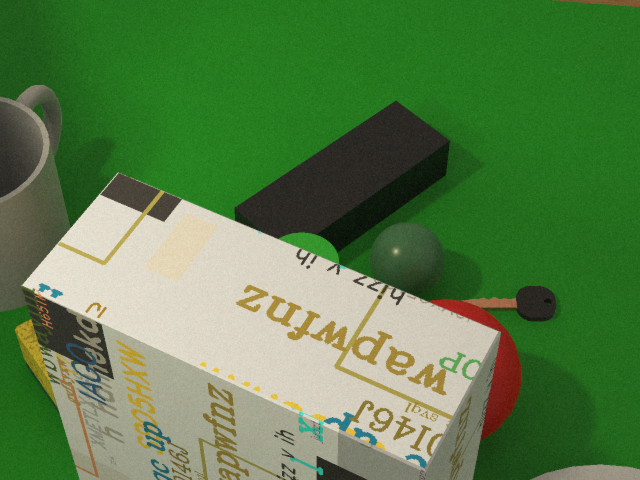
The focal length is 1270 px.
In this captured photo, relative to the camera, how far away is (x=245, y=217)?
67.2 cm

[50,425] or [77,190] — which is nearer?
[50,425]

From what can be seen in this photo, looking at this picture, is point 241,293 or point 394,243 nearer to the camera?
point 241,293

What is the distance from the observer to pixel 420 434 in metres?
0.40

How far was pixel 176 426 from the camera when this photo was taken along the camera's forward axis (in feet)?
1.51

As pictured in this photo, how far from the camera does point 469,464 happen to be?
1.584 feet

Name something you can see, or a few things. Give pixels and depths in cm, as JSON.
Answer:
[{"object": "ball", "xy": [408, 258], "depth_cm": 64.5}, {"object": "key", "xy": [523, 303], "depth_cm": 66.8}]

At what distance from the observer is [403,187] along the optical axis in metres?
0.70

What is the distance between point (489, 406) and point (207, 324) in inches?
7.59

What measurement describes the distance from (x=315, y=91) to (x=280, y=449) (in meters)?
0.38

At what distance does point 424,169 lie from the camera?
0.71 m

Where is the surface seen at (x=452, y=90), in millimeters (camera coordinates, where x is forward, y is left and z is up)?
(774, -81, 91)

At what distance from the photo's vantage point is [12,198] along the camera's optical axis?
612 millimetres

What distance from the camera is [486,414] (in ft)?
1.90

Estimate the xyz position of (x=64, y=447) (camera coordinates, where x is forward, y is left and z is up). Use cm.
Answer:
(61.7, 12.4, -10.1)

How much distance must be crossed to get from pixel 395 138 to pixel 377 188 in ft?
0.13

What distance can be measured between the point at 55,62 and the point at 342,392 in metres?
0.44

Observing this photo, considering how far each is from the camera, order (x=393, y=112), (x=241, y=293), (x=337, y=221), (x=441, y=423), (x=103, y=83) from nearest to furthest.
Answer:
(x=441, y=423), (x=241, y=293), (x=337, y=221), (x=393, y=112), (x=103, y=83)
